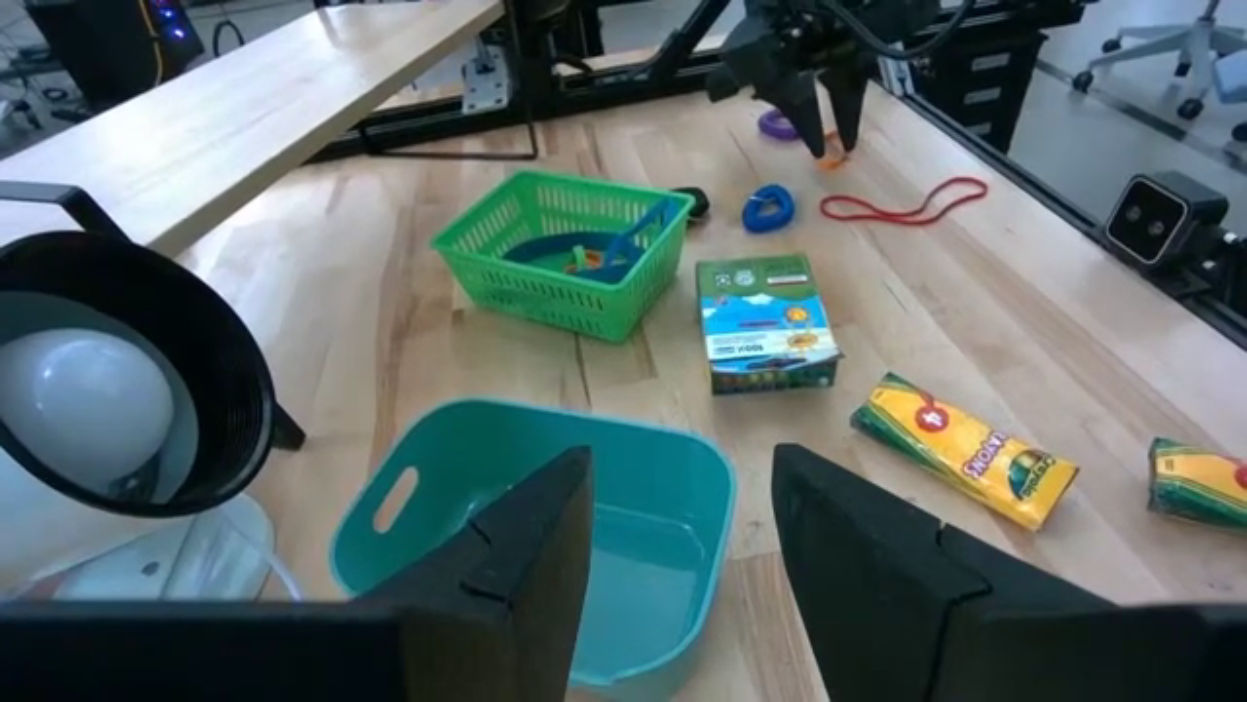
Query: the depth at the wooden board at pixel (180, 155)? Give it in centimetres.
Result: 35.8cm
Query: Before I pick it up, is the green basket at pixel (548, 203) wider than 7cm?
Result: Yes
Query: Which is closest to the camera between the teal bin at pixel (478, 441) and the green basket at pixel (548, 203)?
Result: The teal bin
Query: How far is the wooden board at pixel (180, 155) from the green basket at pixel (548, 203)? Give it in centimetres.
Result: 23.5cm
